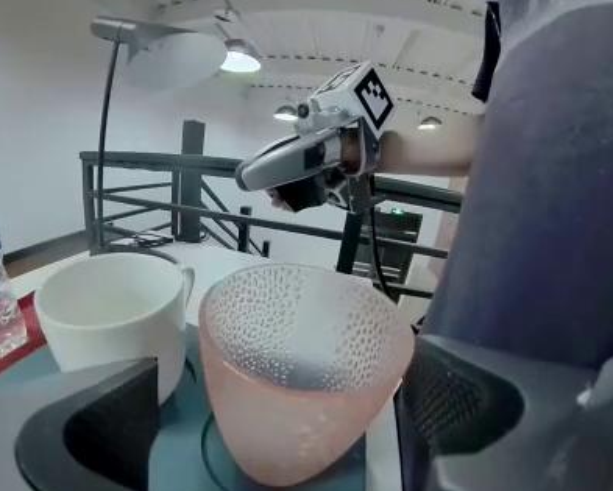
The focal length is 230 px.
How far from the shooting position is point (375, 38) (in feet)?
7.900

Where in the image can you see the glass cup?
(306, 370)

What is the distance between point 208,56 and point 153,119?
317.2 centimetres

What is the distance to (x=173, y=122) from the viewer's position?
9.244ft

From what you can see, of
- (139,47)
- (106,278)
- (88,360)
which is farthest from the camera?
(139,47)

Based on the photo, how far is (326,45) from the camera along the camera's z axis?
2.789 meters

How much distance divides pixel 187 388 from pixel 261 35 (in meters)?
3.954

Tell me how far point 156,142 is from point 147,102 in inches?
21.88

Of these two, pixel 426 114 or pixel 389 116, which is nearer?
pixel 389 116

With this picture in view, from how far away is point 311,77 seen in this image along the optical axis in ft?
11.376

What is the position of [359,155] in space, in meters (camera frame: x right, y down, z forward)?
(0.055, -0.090, 0.227)

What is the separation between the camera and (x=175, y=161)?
0.851 meters

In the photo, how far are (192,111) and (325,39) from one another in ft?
7.478

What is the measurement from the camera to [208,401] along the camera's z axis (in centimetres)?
12.9

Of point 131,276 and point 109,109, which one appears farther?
point 109,109

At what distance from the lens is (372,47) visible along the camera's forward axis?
265.2cm

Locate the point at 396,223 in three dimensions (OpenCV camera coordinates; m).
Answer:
(2.017, -0.471, 5.136)

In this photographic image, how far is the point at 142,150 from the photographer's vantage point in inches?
95.78
